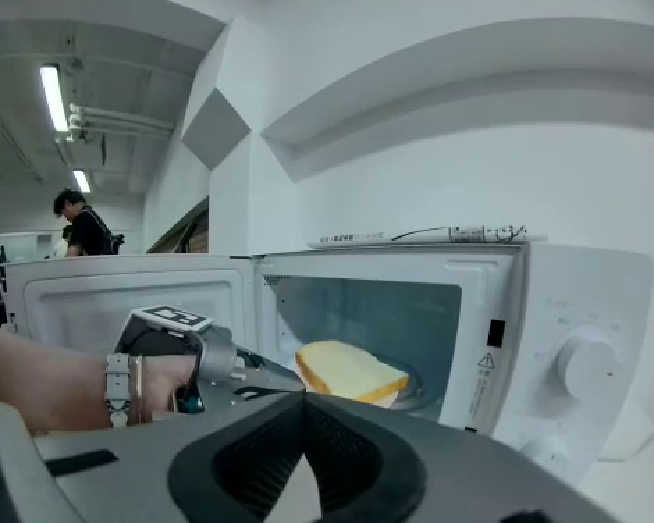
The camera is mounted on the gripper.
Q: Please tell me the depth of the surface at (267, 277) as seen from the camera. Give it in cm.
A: 34.5cm, roughly.
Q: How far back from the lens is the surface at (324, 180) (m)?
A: The surface at (324, 180) sits about 0.720m away.
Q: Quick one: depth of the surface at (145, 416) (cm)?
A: 9.3cm or so.
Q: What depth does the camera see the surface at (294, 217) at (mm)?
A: It's 801mm away.
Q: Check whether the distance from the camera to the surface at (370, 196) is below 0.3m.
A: no
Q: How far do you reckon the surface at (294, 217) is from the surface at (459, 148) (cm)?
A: Approximately 57.7cm.
